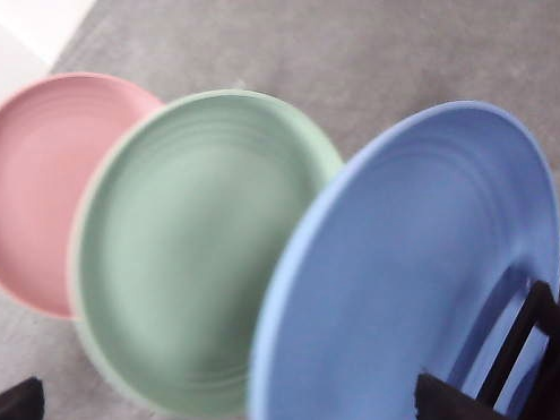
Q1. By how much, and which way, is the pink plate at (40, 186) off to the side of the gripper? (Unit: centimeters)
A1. 16 left

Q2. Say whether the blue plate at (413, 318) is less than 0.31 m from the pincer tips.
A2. yes

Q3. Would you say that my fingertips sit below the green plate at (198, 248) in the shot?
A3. yes

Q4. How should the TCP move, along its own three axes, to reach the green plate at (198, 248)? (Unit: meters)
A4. 0.02 left, 0.03 down and 0.20 forward

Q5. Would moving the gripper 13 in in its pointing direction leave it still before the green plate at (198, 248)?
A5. no

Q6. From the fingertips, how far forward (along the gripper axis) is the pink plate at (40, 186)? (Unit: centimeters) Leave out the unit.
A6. 31

